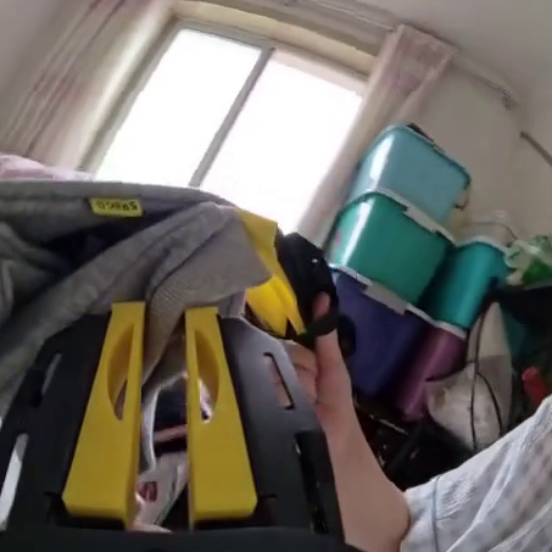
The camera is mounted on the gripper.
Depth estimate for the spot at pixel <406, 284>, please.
139 cm.
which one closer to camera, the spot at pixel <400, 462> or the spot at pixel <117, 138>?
The spot at pixel <400, 462>.
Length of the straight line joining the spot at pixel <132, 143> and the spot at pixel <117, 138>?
14 cm.
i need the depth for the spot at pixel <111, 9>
201 cm.
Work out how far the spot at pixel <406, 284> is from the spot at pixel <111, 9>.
279 cm.
